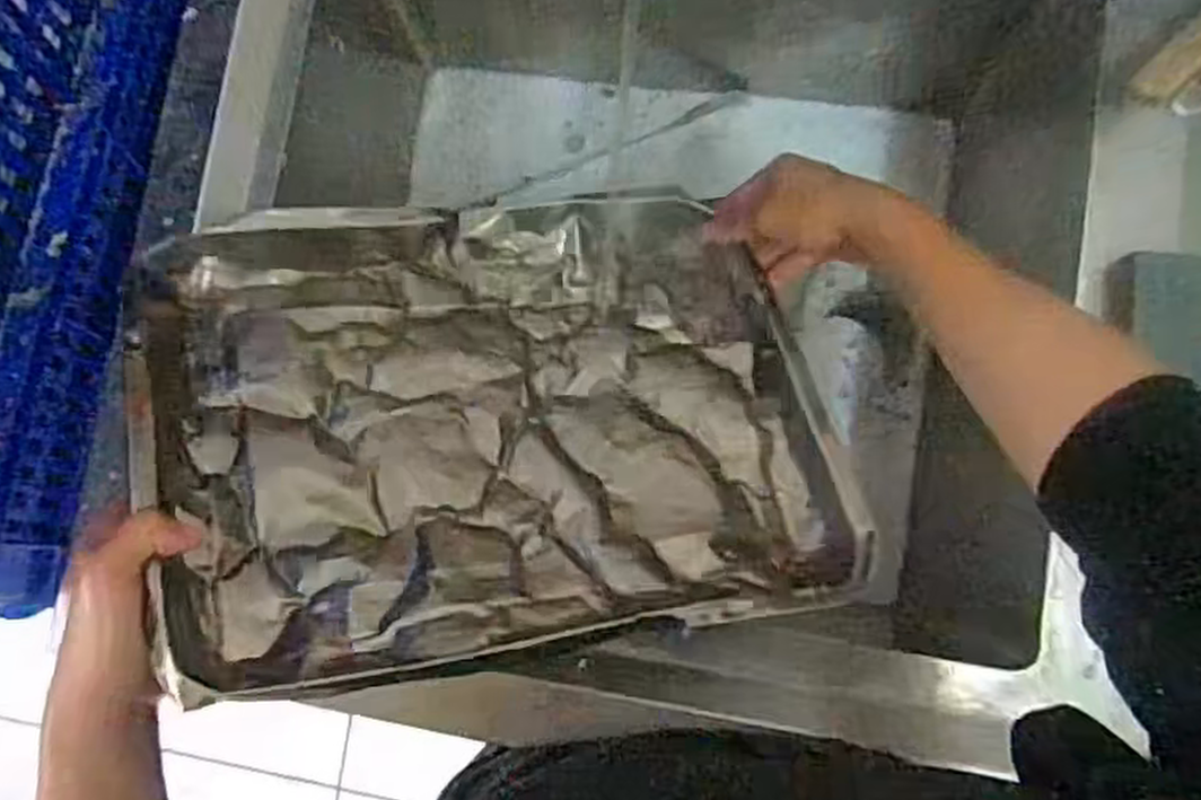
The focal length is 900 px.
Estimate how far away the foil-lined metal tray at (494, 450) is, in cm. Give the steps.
Opposite edges: (127, 469), (853, 469)
Physical size ≈ 41.6 cm
Size in pixels = 853 - 127 = 726 px
Distance from the camera = focal length * physical size / size in pixels = 900 * 41.6 / 726 = 51.6 cm
